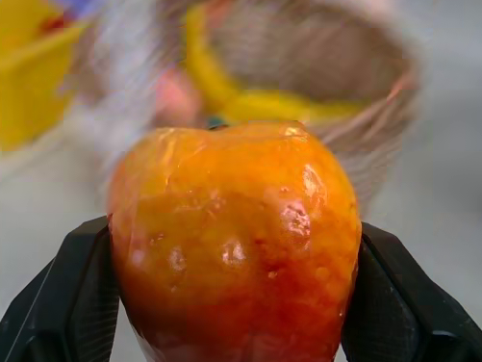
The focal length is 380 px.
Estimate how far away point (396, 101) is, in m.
0.160
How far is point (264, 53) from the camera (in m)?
0.312
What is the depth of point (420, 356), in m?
0.060
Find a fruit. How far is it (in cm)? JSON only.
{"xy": [235, 220], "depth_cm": 6.6}
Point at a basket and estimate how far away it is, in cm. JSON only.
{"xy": [286, 38], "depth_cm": 29.8}
